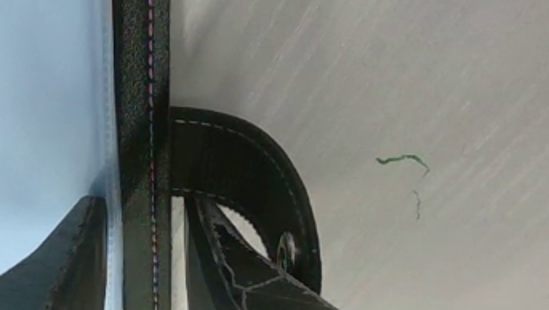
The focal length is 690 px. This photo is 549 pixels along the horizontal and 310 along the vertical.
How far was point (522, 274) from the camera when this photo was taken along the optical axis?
0.166 m

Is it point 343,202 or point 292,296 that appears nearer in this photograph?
point 292,296

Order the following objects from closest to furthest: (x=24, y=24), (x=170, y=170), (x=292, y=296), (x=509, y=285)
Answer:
1. (x=292, y=296)
2. (x=24, y=24)
3. (x=170, y=170)
4. (x=509, y=285)

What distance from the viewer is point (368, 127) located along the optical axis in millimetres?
145

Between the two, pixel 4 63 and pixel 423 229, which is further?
pixel 423 229

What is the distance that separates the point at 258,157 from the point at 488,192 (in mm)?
49

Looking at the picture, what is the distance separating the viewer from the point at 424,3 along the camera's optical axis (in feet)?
0.435

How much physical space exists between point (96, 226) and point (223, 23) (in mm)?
45

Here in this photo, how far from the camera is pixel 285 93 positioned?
0.140m

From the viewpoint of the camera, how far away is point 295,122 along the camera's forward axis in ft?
0.472

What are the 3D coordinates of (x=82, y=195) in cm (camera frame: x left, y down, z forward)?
(4.0, 0.9, 14.0)

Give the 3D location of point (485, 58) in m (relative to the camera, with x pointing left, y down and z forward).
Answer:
(-0.039, -0.018, 0.139)

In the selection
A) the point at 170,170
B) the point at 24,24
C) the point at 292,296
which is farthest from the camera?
the point at 170,170

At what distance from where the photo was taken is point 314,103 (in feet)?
0.465

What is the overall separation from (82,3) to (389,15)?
57 millimetres

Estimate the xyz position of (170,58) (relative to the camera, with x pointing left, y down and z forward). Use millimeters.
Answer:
(21, -19, 135)

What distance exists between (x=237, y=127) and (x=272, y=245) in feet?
0.093

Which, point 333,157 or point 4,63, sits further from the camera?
point 333,157

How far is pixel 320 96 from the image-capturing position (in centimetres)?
14.1

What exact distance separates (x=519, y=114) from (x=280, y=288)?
7.4cm

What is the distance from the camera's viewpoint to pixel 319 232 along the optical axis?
0.519 ft

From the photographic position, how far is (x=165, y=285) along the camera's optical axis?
158 millimetres

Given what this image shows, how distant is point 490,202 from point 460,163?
0.040ft
